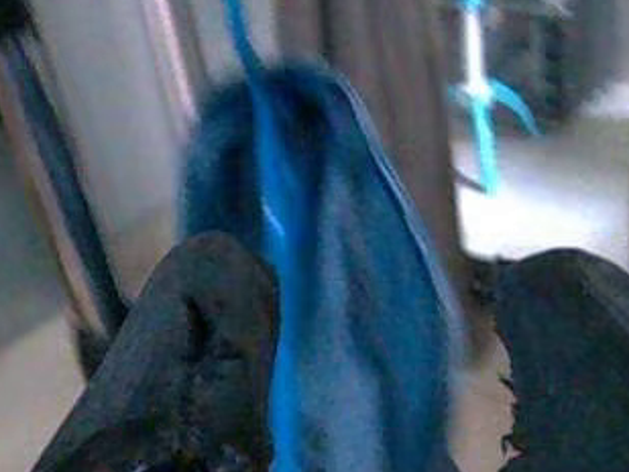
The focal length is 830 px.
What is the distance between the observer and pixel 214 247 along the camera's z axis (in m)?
0.090

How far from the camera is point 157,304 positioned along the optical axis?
0.079 metres

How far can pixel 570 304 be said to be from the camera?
3.30 inches

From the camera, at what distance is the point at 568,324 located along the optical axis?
0.083 meters

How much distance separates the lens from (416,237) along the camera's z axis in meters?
0.177

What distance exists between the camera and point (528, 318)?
0.292 ft
